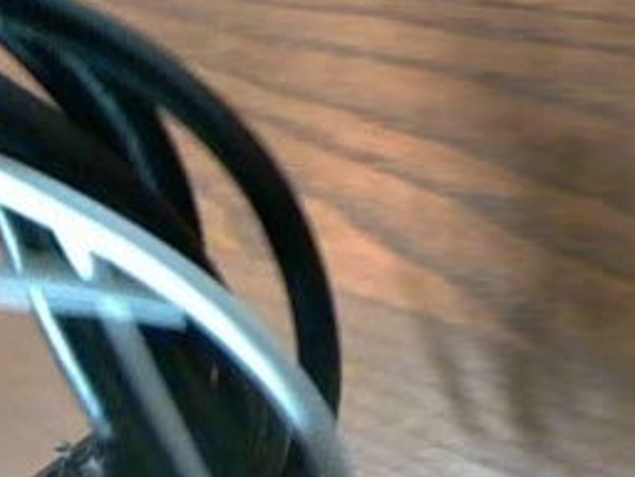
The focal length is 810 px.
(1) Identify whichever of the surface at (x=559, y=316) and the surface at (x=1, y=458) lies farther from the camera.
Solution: The surface at (x=1, y=458).
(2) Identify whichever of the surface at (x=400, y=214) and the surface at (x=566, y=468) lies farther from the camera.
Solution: The surface at (x=400, y=214).
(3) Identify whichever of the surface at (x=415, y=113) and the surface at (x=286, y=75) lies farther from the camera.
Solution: The surface at (x=286, y=75).
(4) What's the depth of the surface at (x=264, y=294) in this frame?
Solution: About 0.229 m.
